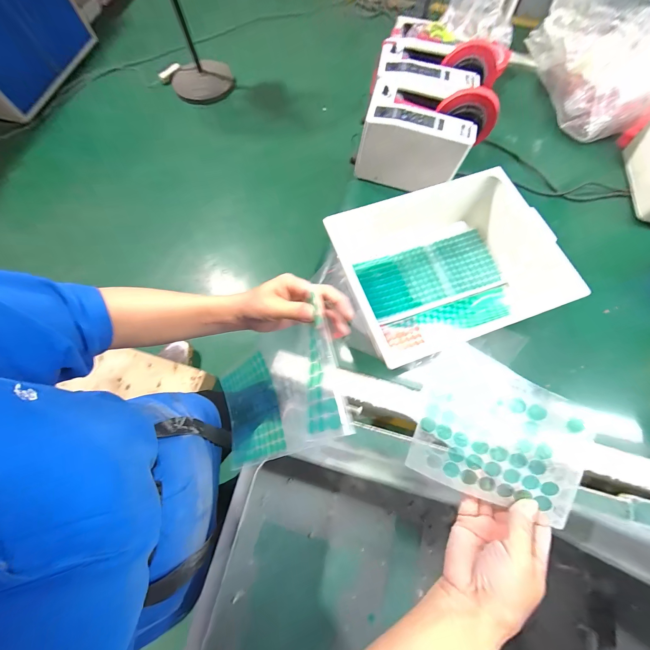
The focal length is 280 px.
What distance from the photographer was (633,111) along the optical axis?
2.137 feet

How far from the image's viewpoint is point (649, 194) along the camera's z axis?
0.606 metres

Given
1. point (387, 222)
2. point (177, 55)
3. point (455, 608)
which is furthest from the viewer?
point (177, 55)

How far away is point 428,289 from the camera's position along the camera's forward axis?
55.8 centimetres

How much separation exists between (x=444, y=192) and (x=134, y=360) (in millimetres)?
1226

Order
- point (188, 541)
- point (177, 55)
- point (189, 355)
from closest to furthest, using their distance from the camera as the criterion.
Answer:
point (188, 541) < point (189, 355) < point (177, 55)

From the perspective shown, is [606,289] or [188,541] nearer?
[188,541]

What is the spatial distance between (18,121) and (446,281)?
8.870ft

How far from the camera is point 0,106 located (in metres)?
1.696

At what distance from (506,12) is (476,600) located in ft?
4.161

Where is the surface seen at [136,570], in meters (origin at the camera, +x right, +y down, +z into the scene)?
(-0.150, 0.195, 0.221)

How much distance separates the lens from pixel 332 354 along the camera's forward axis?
0.513m

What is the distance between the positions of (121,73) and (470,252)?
2.677m

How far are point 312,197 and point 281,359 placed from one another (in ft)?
5.187

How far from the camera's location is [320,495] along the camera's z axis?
460 millimetres

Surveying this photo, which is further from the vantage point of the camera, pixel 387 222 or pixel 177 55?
pixel 177 55

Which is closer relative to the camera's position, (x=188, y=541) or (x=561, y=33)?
(x=188, y=541)

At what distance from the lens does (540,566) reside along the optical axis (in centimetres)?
23.2

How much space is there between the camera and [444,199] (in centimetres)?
54.2

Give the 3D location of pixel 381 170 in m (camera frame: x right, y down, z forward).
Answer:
(0.130, -0.355, 0.637)

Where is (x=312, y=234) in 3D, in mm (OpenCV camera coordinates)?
(-90, -637, 1945)

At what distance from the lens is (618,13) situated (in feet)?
1.971

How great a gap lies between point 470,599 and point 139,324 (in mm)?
407
